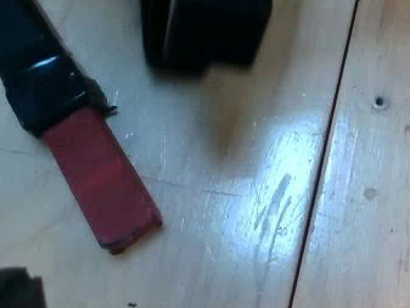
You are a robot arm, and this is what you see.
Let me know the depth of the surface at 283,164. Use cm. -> About 27.5 centimeters
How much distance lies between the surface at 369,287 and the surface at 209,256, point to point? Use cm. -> About 5.9 centimeters
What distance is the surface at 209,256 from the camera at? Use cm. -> About 27.2 centimeters
